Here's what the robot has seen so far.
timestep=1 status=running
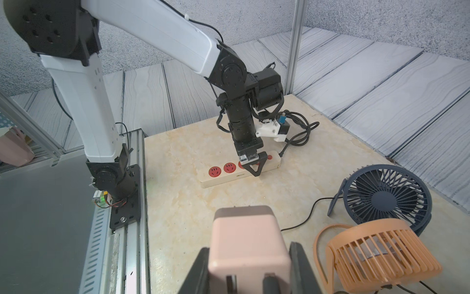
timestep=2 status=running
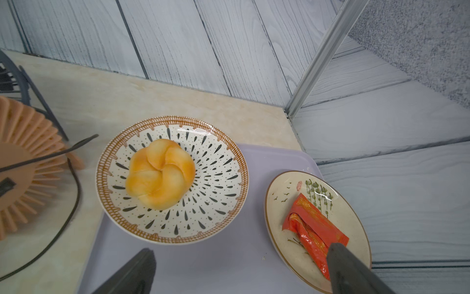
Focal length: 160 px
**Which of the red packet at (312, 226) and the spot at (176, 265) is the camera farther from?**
red packet at (312, 226)

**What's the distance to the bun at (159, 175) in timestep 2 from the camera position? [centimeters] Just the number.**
21.2

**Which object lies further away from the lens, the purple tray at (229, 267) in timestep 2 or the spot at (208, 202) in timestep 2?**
spot at (208, 202) in timestep 2

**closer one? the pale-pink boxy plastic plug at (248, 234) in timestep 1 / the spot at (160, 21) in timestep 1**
pale-pink boxy plastic plug at (248, 234) in timestep 1

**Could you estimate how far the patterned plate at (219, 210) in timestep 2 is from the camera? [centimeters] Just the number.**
22.9

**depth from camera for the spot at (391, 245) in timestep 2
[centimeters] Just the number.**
27.5

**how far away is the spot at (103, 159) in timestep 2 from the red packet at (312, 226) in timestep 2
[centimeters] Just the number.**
29.8

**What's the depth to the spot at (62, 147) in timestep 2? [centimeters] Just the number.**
17.9

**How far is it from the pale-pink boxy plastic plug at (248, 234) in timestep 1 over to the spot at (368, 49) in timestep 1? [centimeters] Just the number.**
71.8

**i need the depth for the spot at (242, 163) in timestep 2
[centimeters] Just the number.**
26.6

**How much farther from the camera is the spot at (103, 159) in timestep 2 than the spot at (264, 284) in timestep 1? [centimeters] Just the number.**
13.5

